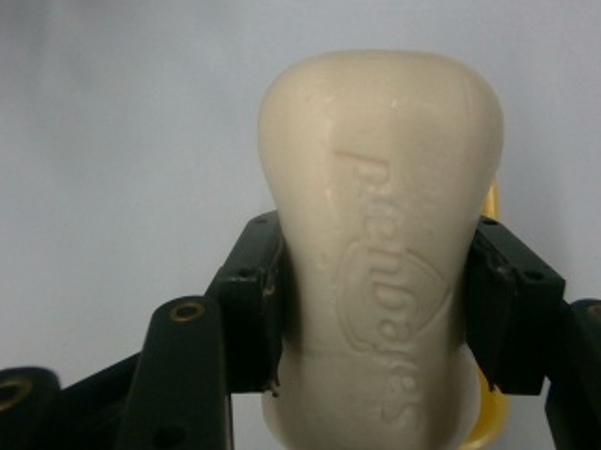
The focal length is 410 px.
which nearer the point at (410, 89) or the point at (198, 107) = point at (410, 89)
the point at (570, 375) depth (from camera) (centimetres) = 5.9
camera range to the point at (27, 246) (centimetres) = 21.0
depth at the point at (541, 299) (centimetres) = 6.4
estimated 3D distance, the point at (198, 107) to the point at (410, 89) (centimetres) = 17.7
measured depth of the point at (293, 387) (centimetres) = 7.7
